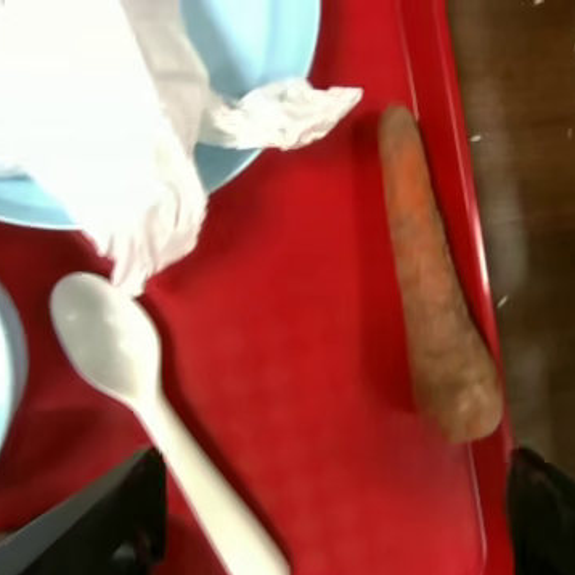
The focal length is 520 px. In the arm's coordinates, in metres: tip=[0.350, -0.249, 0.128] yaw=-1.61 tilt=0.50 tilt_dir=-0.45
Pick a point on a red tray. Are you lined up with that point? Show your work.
Red tray: pixel (376, 498)
Where the gripper would land: (272, 366)
Offset right in the image ≈ 0.049 m
Offset up in the image ≈ -0.062 m
Image right, in the arm's axes = (cos(yaw), sin(yaw)) = (cos(-1.61), sin(-1.61)) = (-0.039, -0.999)
Image up, in the arm's axes = (-sin(yaw), cos(yaw)) = (0.999, -0.039)
Move = offset right × image right + offset up × image up = 0.049 × (-0.039, -0.999) + (-0.062) × (0.999, -0.039) = (-0.064, -0.047) m
New position = tip + move = (0.350, -0.249) + (-0.064, -0.047) = (0.286, -0.296) m
Length of the move = √((-0.064)² + (-0.047)²) = 0.079 m
Lined up (within 0.02 m)? 0.079 ≥ 0.02, so no
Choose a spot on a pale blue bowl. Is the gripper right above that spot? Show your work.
Pale blue bowl: pixel (254, 34)
Where the gripper would land: (272, 366)
Offset right in the image ≈ -0.009 m
Offset up in the image ≈ 0.139 m
Image right, in the arm's axes = (cos(yaw), sin(yaw)) = (cos(-1.61), sin(-1.61)) = (-0.039, -0.999)
Image up, in the arm's axes = (-sin(yaw), cos(yaw)) = (0.999, -0.039)
Move = offset right × image right + offset up × image up = -0.009 × (-0.039, -0.999) + 0.139 × (0.999, -0.039) = (0.139, 0.004) m
New position = tip + move = (0.350, -0.249) + (0.139, 0.004) = (0.489, -0.245) m
Length of the move = √(0.139² + 0.004²) = 0.139 m
Lined up (within 0.02 m)? 0.139 ≥ 0.02, so no
